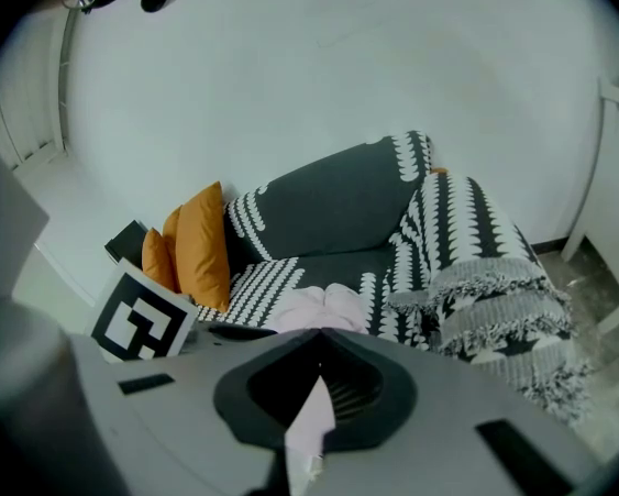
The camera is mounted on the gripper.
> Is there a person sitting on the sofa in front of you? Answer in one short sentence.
No, nobody is sitting on the sofa.
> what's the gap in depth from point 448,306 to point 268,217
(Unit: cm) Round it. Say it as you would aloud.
forty-three centimetres
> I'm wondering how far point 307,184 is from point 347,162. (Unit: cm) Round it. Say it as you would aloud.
fourteen centimetres
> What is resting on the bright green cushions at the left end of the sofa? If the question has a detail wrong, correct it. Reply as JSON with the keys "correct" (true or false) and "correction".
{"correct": false, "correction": "The cushions at the left end of the sofa are orange, not bright green."}
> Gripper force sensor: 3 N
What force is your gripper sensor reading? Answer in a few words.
3 N
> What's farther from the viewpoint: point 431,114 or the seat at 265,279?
the seat at 265,279
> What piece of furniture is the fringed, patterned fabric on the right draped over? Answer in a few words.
The sofa
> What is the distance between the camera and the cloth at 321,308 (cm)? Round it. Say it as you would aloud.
thirty-three centimetres
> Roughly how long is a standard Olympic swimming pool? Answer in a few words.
50 metres
